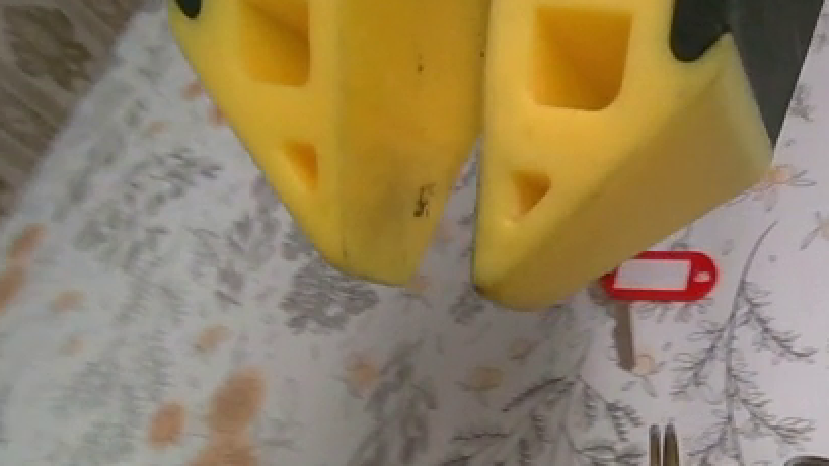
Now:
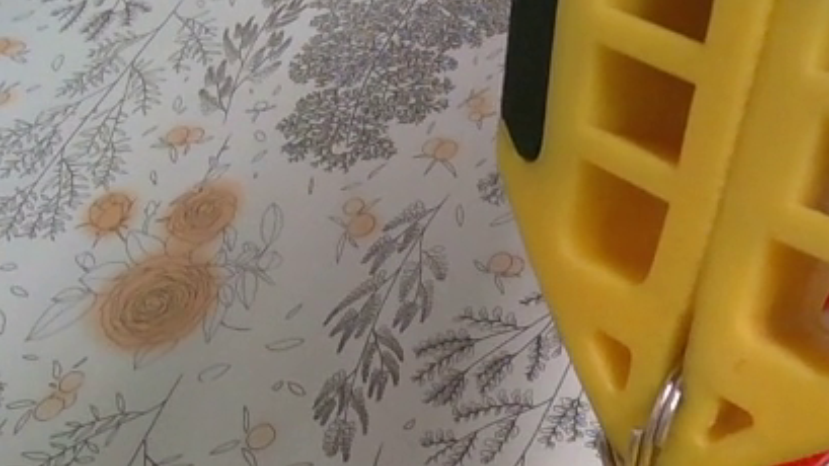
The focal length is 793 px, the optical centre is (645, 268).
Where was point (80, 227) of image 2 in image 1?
[145, 444]
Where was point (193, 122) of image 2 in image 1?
[216, 322]
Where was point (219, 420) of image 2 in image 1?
out of view
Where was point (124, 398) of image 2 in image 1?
out of view
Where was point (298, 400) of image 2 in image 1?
out of view
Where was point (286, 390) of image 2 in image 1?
out of view
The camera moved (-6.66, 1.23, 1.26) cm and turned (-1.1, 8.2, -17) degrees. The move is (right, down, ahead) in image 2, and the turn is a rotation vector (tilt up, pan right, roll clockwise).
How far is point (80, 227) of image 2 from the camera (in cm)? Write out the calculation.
In image 1: (145, 444)
Lens distortion: too large to triangulate
Depth by eye ≈ 31.3 cm
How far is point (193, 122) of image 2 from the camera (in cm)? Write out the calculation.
In image 1: (216, 322)
Lens distortion: small
With the camera's turn undone = (216, 322) rotated by (1.1, -8.2, 17) degrees = (63, 154)
Disparity in x = 63 − 193 = -130 px
Pixels from centre = 63 − 645 = -582 px
Depth = (focal length × move right − pixels from centre × move ahead) / disparity = (793 × (-6.66) − (-582) × 1.26) / (-130) = (-5281.38 − (-733.32)) / (-130) = -4548.06 / (-130) = 35.0 cm
